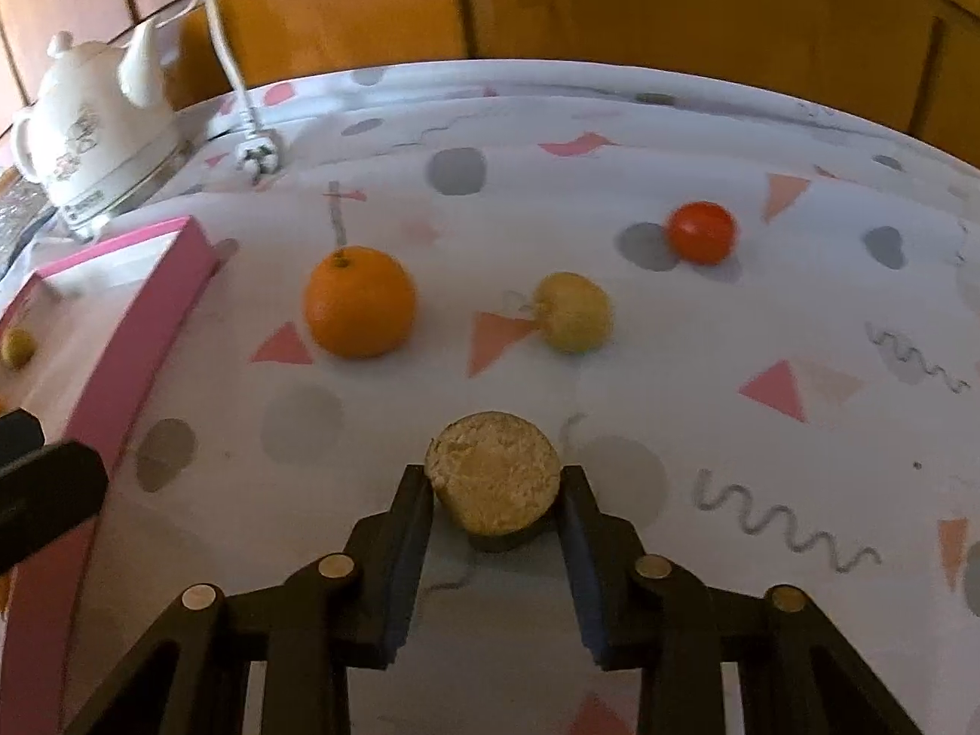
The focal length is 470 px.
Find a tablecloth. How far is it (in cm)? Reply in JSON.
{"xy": [843, 296], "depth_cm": 16.6}
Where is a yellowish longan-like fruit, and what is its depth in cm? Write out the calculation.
Location: (573, 311)
Edge pixels: (530, 313), (613, 313)
Span in the image = 613 - 530 = 83 px
True span ≈ 2.8 cm
Distance = focal length * true span / span in the image = 470 * 2.8 / 83 = 15.9 cm
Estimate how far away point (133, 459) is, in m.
0.135
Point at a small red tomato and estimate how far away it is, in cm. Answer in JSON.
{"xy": [701, 232], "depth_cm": 17.4}
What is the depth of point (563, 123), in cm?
26.6
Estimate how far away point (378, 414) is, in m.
0.147
